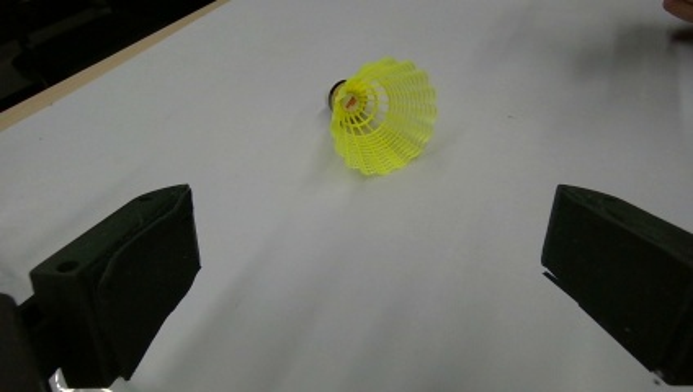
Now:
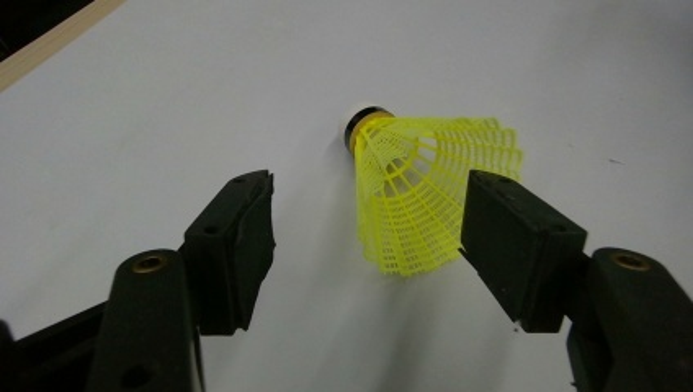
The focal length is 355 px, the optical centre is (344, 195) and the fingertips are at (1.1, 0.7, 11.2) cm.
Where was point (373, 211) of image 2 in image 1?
[346, 142]
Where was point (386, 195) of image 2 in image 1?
[355, 134]
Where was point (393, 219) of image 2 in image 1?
[359, 147]
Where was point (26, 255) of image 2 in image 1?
[99, 175]
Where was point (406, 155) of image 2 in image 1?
[369, 111]
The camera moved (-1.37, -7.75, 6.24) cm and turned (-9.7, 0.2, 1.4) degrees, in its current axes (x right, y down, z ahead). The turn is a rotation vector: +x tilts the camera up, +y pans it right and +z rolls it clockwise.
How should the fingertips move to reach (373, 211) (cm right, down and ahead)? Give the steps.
Match in image 1: (346, 142)
Lens distortion: small
With the camera's turn undone = (346, 142) rotated by (9.7, -0.2, -1.4) degrees = (343, 78)
Shift in y = 78 − 211 = -133 px
Pixels from centre = 78 − 195 = -117 px
Depth = (focal length × move down − pixels from centre × move ahead) / shift = (355 × (-7.75) − (-117) × 6.24) / (-133) = (-2751.25 − (-730.08)) / (-133) = -2021.17 / (-133) = 15.2 cm
Right of the camera = (x − centre x) × depth / focal length = (373 − 344) × 15.2 / 355 = 1.2 cm
Down from the camera = (y − centre y) × depth / focal length = (211 − 195) × 15.2 / 355 = 0.7 cm
From the fingertips = (right, down, depth) − fingertips = (1.2, 0.7, 15.2) − (1.1, 0.7, 11.2) = (0.1, 0.0, 4.0) cm
Between the fingers? no
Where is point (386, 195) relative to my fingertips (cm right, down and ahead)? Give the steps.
Match in image 1: (355, 134)
Lens distortion: small
With the camera's turn undone = (355, 134) rotated by (9.7, -0.2, -1.4) degrees = (352, 69)
Shift in y = 69 − 195 = -126 px
Pixels from centre = 69 − 195 = -126 px
Depth = (focal length × move down − pixels from centre × move ahead) / shift = (355 × (-7.75) − (-126) × 6.24) / (-126) = (-2751.25 − (-786.24)) / (-126) = -1965.01 / (-126) = 15.6 cm
Right of the camera = (x − centre x) × depth / focal length = (386 − 344) × 15.6 / 355 = 1.8 cm
Down from the camera = (y − centre y) × depth / focal length = (195 − 195) × 15.6 / 355 = 0.0 cm
From the fingertips = (right, down, depth) − fingertips = (1.8, 0.0, 15.6) − (1.1, 0.7, 11.2) = (0.7, -0.7, 4.4) cm
Between the fingers? no
